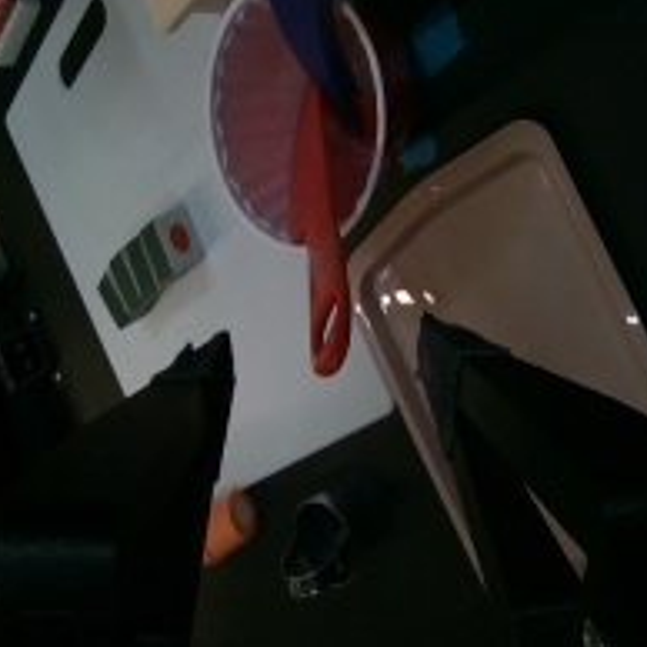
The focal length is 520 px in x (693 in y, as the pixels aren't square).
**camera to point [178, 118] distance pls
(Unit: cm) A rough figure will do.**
42

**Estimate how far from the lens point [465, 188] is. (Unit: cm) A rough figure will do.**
32

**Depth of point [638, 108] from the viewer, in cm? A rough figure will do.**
27

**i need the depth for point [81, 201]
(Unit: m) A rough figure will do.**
0.51

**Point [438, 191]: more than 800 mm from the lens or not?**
Nope

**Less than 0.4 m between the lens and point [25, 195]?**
Nope

